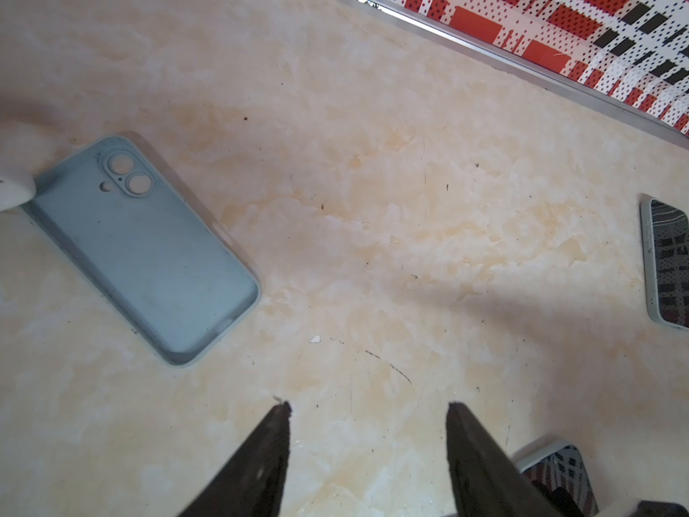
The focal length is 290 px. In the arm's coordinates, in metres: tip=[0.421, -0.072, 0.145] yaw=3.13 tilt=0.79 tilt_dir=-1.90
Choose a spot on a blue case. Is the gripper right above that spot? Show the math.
Blue case: pixel (146, 250)
Spot straight below the gripper: (312, 378)
Error right in the picture: about -0.118 m
Error up in the picture: about 0.083 m
Picture right, in the arm's axes = (cos(yaw), sin(yaw)) = (cos(3.13), sin(3.13)) = (-1.000, 0.012)
Picture up, in the arm's axes = (-sin(yaw), cos(yaw)) = (-0.012, -1.000)
Move = error right * picture right + error up * picture up = -0.118 * (-1.000, 0.012) + 0.083 * (-0.012, -1.000) = (0.117, -0.084) m
Goal = tip + move = (0.421, -0.072) + (0.117, -0.084) = (0.538, -0.156) m
Length of the move = sqrt(0.117^2 + (-0.084)^2) = 0.144 m
Lined up (within 0.02 m)? 0.144 >= 0.02, so no
